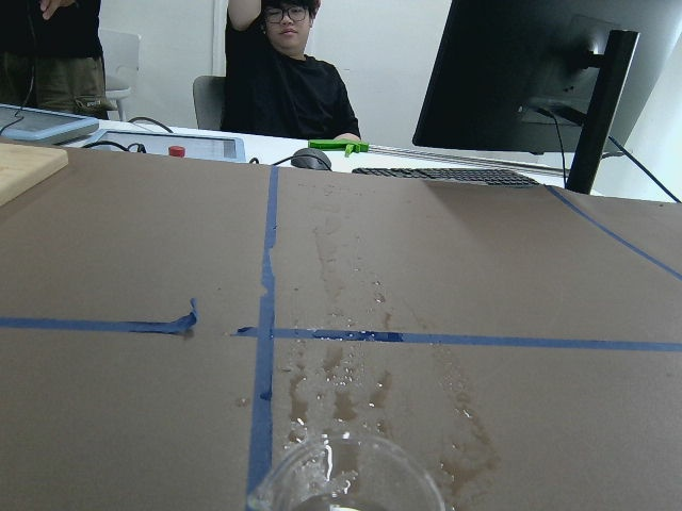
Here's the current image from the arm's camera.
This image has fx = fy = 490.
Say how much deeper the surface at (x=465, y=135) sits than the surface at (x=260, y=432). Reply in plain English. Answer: Estimated 532 mm.
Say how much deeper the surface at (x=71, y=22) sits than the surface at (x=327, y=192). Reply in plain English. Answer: Estimated 846 mm.
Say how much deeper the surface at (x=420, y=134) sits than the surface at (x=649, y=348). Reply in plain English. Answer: Estimated 386 mm.
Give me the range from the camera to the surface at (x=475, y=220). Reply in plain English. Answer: Somewhere near 565 mm.
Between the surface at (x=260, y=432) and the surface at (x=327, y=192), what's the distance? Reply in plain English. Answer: I get 395 mm.
